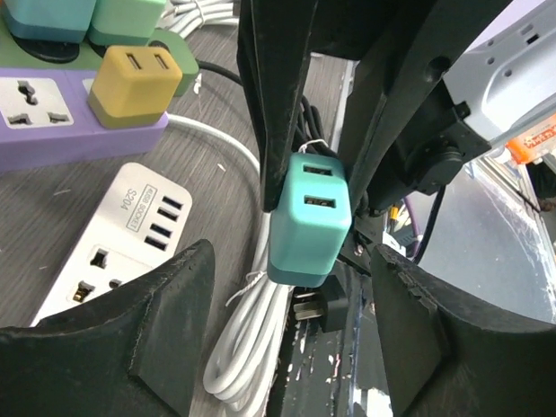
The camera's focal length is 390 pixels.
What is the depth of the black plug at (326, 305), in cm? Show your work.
True span: about 4.1 cm
Edge pixels: (297, 318), (347, 297)
Apparent span = sqrt((347 - 297)^2 + (318 - 297)^2) = 54 px
Distance = focal length * true span / apparent span = 390 * 4.1 / 54 = 29.6 cm
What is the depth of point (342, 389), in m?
0.29
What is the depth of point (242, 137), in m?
0.36
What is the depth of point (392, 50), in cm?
13.4
